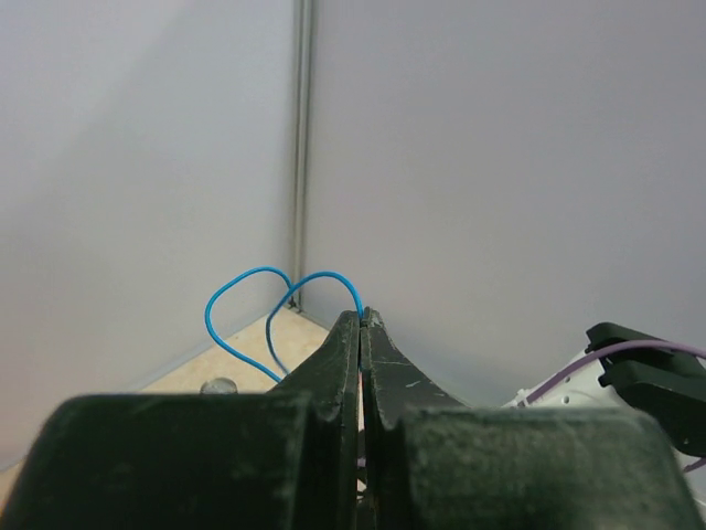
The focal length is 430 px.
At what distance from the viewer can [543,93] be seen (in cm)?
67.0

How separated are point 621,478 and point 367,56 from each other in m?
0.889

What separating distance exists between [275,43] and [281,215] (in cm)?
37.3

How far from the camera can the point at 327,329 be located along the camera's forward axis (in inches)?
42.08

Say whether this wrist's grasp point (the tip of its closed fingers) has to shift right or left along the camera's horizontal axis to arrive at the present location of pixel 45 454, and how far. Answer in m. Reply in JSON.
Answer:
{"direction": "left", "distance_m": 0.024}

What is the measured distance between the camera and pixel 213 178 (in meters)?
0.832

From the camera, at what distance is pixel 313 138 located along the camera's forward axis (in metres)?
0.960

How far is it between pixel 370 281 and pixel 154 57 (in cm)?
60.8

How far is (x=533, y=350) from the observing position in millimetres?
836

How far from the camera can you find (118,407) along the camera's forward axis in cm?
3.4

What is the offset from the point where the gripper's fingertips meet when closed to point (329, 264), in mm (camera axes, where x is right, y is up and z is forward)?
(-74, 22, 922)

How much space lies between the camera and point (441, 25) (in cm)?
72.0

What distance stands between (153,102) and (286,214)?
1.379 feet

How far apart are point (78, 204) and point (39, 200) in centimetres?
5.2

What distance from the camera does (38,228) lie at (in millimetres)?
611

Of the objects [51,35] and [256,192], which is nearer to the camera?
[51,35]

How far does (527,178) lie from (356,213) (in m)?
0.376

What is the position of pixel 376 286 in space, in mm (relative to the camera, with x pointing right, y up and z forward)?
(42, -49, 1009)

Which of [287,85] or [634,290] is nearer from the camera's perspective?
[634,290]

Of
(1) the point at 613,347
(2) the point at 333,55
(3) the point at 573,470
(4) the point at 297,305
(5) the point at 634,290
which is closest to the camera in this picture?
(3) the point at 573,470

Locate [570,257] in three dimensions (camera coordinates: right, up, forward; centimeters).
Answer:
(36.4, 1.3, 73.5)

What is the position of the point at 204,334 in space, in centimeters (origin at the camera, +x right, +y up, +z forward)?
(-34.3, -15.2, 95.8)

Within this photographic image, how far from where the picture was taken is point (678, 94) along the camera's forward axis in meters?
0.576

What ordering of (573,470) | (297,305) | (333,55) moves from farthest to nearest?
(297,305) → (333,55) → (573,470)

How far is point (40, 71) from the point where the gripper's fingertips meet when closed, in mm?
632

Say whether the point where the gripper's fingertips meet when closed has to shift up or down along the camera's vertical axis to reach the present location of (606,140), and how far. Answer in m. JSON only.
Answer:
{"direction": "up", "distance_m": 0.207}

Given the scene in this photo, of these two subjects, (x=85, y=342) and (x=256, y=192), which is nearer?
(x=85, y=342)
